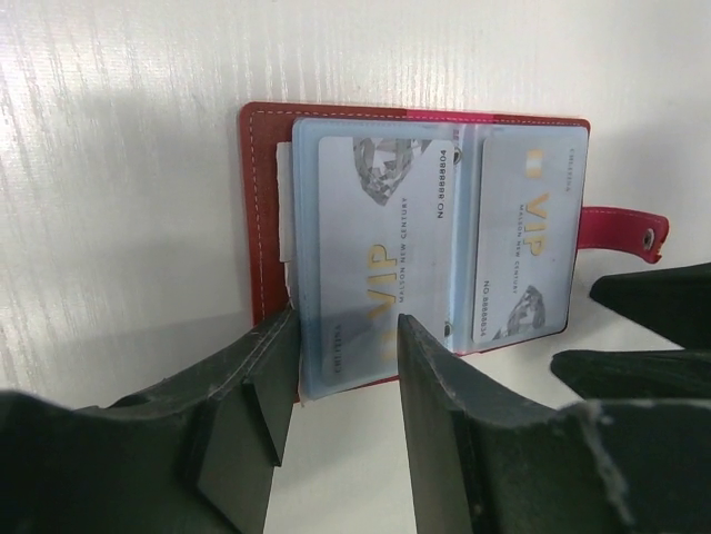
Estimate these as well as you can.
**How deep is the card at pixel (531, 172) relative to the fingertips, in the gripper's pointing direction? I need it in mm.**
Roughly 65 mm.

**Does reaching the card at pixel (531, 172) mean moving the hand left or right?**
Right, judging by the image.

